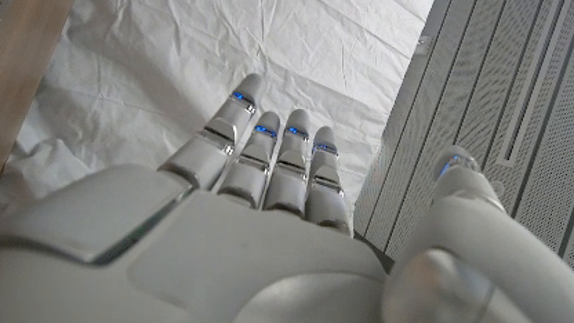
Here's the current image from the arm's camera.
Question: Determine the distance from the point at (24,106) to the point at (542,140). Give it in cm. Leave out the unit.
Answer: 163

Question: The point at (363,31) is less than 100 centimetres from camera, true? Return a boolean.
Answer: true

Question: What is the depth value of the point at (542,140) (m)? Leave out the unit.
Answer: 1.14

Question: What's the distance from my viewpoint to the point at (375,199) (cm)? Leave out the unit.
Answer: 192

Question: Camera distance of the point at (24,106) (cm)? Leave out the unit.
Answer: 63

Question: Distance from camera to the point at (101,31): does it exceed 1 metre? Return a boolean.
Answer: false

